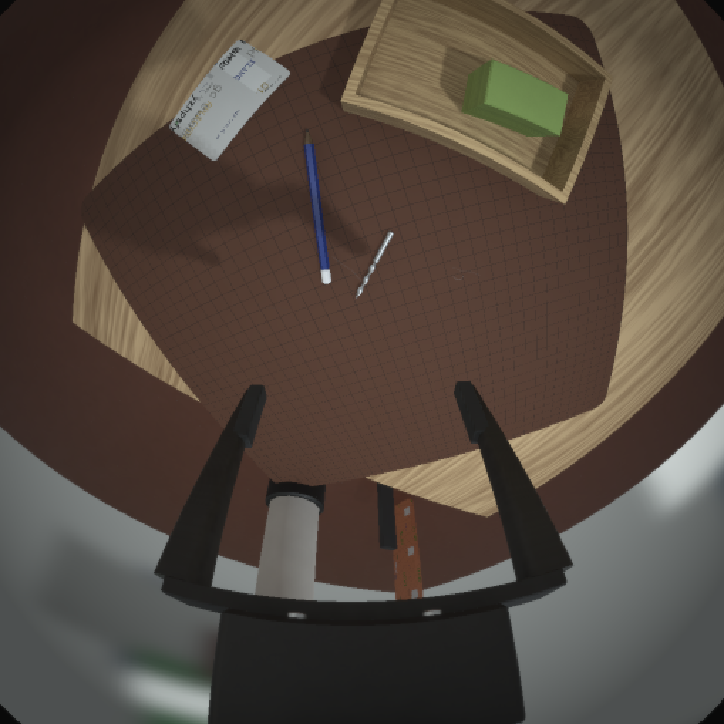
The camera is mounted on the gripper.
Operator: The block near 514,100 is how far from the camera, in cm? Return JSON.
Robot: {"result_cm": 11.7}
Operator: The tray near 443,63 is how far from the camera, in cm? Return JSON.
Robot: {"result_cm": 13.4}
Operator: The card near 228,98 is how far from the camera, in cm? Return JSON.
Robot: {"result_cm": 14.7}
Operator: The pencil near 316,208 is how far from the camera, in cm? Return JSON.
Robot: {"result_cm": 19.8}
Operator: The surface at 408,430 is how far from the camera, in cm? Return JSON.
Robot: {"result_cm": 34.4}
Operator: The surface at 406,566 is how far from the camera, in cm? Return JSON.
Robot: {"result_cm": 182.3}
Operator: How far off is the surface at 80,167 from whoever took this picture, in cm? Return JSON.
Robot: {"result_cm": 77.7}
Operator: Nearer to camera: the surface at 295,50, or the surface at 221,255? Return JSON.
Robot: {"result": "surface at 295,50"}
